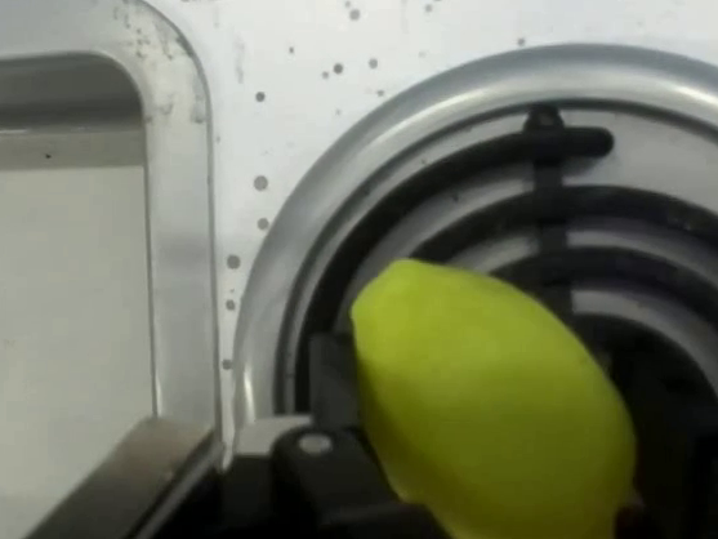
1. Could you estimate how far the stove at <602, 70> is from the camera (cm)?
17.6 cm
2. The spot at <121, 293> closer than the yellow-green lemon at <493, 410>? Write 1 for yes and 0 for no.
0
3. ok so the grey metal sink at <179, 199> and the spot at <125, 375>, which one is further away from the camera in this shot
The spot at <125, 375>
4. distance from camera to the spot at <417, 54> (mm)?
190 mm
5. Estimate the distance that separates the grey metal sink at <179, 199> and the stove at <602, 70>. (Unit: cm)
8.9 cm
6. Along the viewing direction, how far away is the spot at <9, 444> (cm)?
29.3 cm
